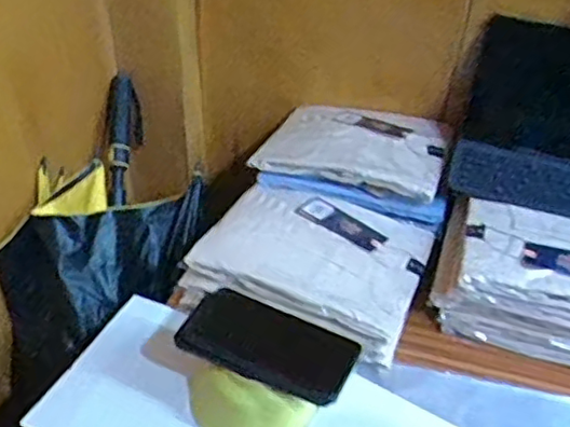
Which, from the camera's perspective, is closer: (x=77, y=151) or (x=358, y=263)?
(x=358, y=263)

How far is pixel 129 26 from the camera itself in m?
1.034

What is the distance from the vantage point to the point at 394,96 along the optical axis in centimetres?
124.1

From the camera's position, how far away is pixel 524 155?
920 mm

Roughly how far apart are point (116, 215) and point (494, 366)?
21.14 inches

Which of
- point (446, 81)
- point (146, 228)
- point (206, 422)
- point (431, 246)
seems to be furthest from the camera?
point (446, 81)

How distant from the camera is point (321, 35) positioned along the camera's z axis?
108.6 cm

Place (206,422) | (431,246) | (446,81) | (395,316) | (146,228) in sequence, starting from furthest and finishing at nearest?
(446,81) > (146,228) > (431,246) > (395,316) > (206,422)

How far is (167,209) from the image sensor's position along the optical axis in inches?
38.86

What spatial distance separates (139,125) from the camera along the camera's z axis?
113.6 cm

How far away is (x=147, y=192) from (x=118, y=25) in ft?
0.985

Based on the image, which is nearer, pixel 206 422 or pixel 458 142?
pixel 206 422

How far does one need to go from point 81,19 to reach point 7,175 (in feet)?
0.877

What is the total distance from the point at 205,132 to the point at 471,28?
1.549 ft

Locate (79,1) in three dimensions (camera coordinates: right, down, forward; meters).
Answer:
(-0.302, -0.312, 0.986)

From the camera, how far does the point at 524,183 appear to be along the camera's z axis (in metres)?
0.871

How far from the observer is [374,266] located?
81.8 cm

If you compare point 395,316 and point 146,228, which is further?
point 146,228

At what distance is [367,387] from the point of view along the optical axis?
716 millimetres

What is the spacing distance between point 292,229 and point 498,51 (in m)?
0.476

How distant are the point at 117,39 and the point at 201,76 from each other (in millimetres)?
146

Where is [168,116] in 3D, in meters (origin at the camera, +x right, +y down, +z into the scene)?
(-0.197, -0.164, 1.135)

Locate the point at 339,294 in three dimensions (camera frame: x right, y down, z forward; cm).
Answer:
(6.2, 9.2, 75.5)
